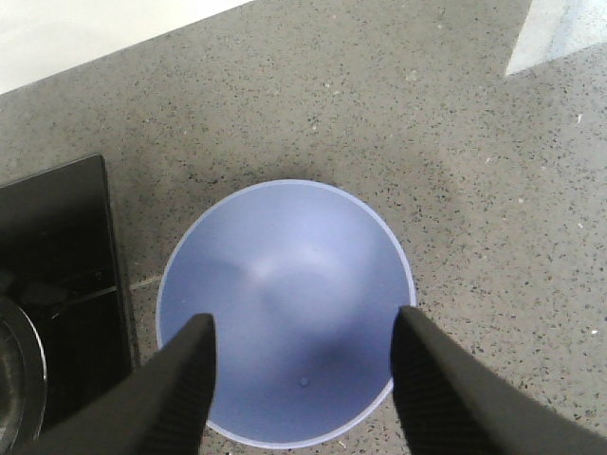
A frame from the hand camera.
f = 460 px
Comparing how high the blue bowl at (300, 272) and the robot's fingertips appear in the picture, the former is higher.
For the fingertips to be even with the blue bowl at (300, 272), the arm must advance 8 inches.
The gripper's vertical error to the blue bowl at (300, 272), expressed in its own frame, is 3 inches down.
